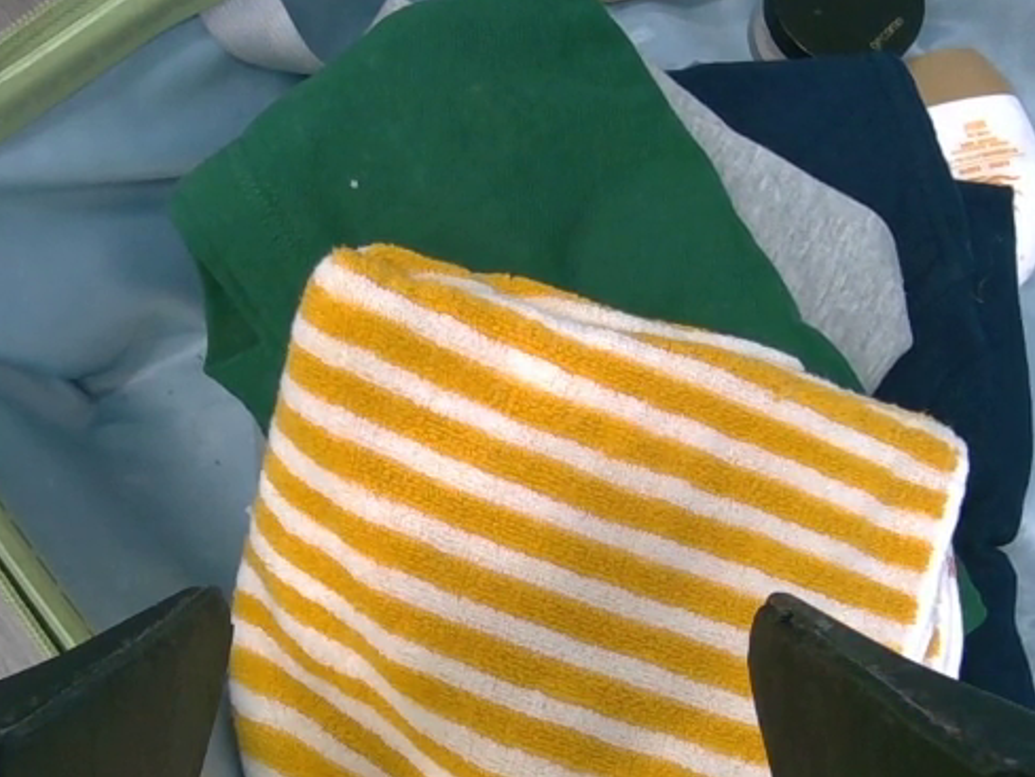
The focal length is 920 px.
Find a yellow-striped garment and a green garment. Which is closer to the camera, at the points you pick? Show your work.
Yellow-striped garment: pixel (564, 473), depth ≈ 23.3 cm
Green garment: pixel (481, 145), depth ≈ 26.9 cm
Compare the depths: 23.3 < 26.9
Answer: yellow-striped garment
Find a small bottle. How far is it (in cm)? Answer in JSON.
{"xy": [974, 106], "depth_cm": 35.9}
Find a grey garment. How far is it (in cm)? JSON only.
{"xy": [818, 233], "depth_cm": 31.0}
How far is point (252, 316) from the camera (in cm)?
27.5
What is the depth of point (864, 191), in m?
0.318
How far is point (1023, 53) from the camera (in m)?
0.363
